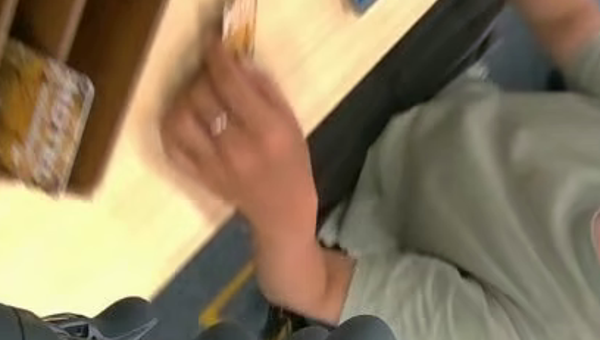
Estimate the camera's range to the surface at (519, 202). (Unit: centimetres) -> Estimated at 64.0 cm.
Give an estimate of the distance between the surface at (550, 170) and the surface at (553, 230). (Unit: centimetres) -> Around 6.1 cm.
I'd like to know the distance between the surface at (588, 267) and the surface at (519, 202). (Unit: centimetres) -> They're about 8.4 cm apart.
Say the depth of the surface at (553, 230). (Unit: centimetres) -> About 62.2 cm.
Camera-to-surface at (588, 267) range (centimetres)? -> Estimated at 61.1 cm.
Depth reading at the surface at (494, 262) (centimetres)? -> The surface at (494, 262) sits about 62.9 cm away.
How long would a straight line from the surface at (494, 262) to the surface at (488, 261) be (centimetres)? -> approx 0.6 cm
